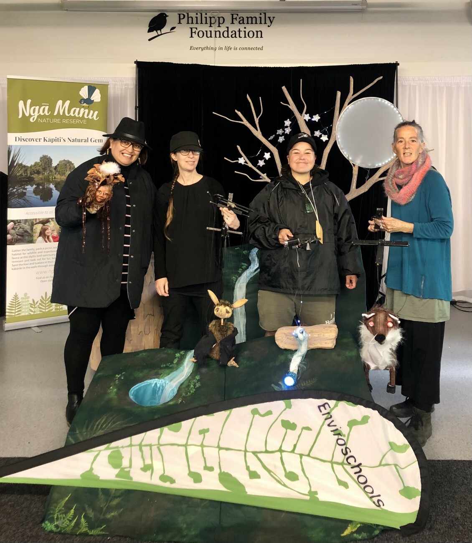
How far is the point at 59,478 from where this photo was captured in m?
1.56

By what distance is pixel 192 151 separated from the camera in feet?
7.20

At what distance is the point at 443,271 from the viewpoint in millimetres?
2031

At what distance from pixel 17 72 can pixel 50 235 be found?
183cm

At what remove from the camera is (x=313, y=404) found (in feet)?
5.57

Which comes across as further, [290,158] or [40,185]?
[40,185]

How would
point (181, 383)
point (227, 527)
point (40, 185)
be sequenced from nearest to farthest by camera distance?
1. point (227, 527)
2. point (181, 383)
3. point (40, 185)

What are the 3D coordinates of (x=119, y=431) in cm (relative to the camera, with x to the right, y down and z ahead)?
(-42, 57, 166)

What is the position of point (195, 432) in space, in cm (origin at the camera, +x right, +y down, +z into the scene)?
(-14, 58, 165)

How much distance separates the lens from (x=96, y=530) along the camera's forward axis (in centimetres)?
150

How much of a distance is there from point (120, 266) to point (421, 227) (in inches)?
52.6

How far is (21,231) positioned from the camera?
12.9 feet

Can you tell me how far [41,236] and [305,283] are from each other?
2.80m

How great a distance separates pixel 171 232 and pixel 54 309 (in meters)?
2.39

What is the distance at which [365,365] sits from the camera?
2121 mm

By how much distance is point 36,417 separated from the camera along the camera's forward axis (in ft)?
7.83

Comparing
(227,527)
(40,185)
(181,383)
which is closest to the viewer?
(227,527)

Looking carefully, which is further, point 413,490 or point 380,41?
point 380,41

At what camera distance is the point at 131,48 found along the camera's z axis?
458 cm

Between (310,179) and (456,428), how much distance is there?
1.41 m

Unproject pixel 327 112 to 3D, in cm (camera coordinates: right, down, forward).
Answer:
(87, -152, 443)

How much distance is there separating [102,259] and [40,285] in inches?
89.6

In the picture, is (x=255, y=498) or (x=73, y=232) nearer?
(x=255, y=498)
